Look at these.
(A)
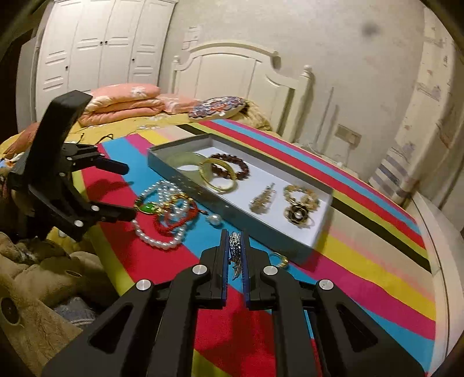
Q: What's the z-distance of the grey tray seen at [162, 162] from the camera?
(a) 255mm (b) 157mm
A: a
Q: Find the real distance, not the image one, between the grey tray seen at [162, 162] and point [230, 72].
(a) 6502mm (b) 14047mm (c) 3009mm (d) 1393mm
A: d
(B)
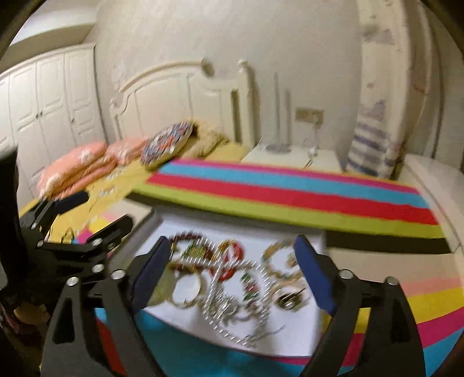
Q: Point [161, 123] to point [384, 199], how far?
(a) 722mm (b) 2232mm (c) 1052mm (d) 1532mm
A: d
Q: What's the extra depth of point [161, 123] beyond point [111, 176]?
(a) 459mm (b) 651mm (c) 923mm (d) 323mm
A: d
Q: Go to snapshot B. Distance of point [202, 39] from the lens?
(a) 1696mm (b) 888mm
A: b
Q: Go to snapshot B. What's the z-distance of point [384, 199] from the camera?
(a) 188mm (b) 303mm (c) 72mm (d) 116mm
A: b
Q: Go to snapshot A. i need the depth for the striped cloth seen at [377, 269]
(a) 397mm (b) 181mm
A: b
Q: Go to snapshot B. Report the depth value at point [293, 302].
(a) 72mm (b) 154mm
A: b
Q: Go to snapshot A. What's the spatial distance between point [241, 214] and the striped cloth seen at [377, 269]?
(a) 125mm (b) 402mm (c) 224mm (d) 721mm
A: c
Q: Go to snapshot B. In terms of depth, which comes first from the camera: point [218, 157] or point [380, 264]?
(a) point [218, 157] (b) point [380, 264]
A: b
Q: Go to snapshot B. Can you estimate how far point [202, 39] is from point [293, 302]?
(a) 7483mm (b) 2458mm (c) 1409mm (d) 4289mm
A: c
